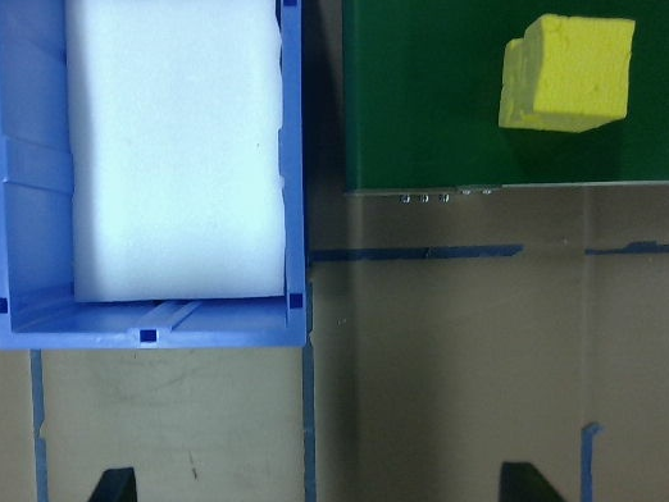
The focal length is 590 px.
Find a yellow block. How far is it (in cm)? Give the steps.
Pixel: (567, 67)
Edges: (504, 69), (627, 77)
Span in pixels = √((627 − 504)² + (77 − 69)²) = 123 px
Real span ≈ 7.9 cm
Depth = focal length × real span ÷ span in pixels = 590 × 7.9 ÷ 123 = 37.9 cm
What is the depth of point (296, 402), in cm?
52.2
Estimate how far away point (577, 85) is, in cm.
36.9
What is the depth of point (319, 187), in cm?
50.8
